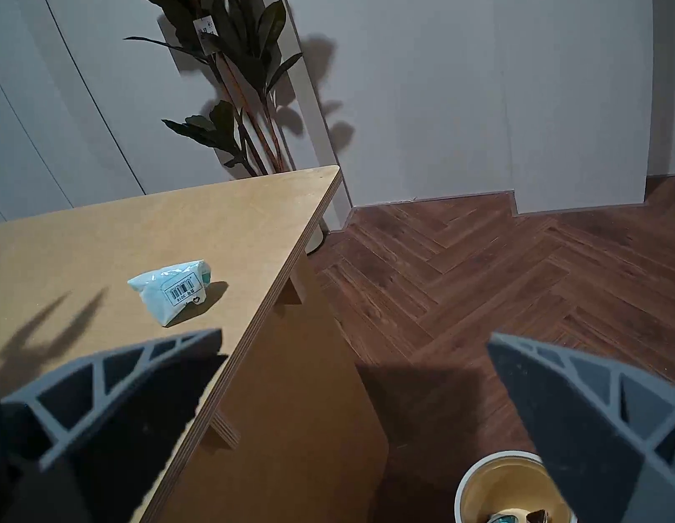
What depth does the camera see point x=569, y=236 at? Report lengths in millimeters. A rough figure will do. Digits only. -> 1408
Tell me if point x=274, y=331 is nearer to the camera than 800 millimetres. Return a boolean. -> true
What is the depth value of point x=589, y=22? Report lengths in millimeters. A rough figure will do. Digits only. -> 1102
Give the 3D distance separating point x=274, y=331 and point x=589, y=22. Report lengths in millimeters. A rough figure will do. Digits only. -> 1338
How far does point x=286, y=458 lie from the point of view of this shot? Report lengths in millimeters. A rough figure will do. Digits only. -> 594
